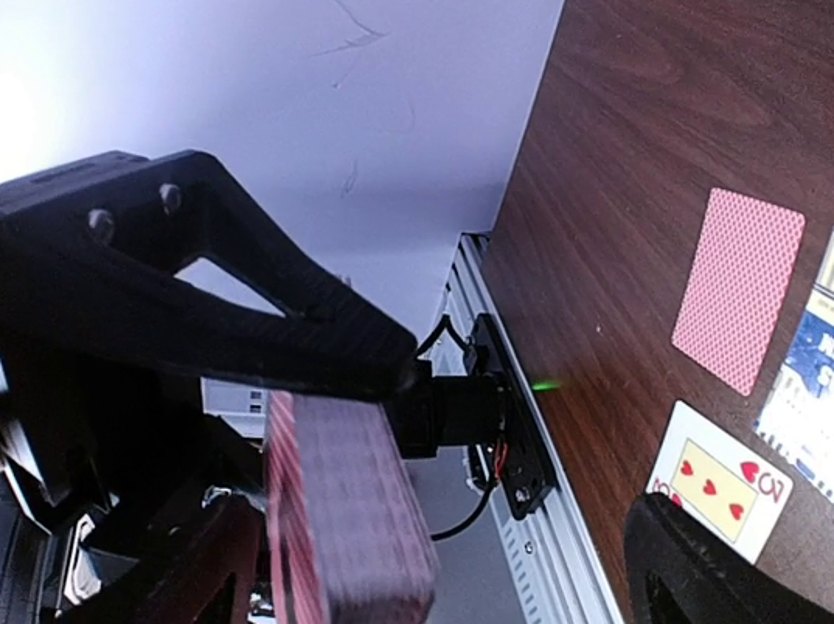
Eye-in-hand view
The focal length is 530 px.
[request] Does the TCP fall short of the face-up card @ (705, 471) after 9 inches along its heading?
(A) Yes
(B) No
[reply] B
[request] For the face-up card @ (705, 471), what's the left/right correction for the gripper?
(A) 5.4 inches right
(B) 5.4 inches left
[reply] A
